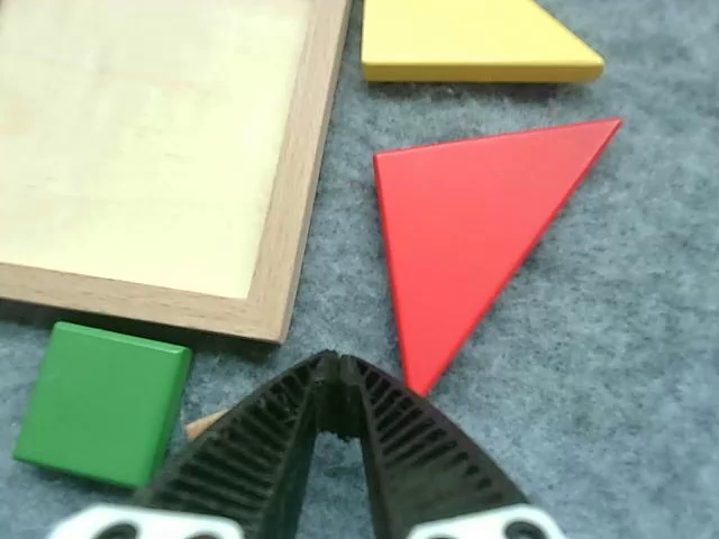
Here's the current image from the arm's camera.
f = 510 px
How far does the camera sit from pixel (235, 326)? In mm, please. Digits only.
Answer: 128
what is distance between pixel (235, 326) and pixel (172, 253)
In mm, please. Digits only.
Answer: 30
What's the z-distance of pixel (660, 437) from the camera? In mm, please. Digits only.
Answer: 128
Distance of pixel (49, 376) from the lens? In mm, please. Digits only.
Answer: 126
